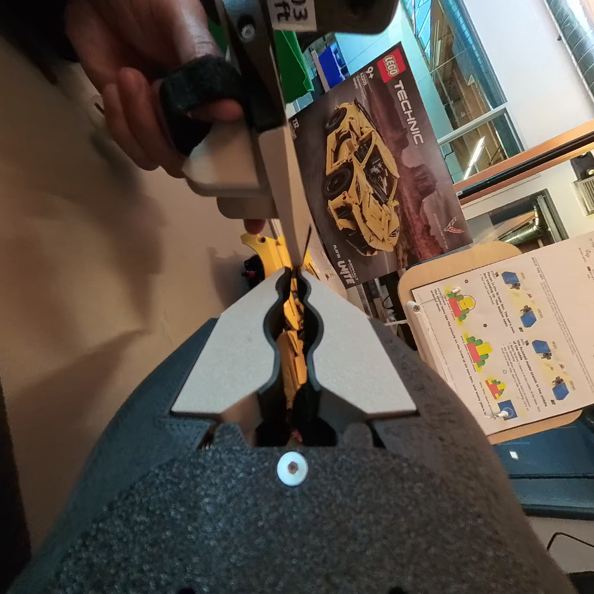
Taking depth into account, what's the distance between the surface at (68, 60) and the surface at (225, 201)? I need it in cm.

14.2 cm

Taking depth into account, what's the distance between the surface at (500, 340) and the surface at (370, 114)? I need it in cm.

48.5 cm

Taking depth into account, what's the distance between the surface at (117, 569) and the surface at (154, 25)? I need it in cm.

21.0 cm

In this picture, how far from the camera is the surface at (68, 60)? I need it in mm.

170 mm

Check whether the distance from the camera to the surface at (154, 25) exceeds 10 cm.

Yes

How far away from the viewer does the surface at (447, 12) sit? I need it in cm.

334.8 cm

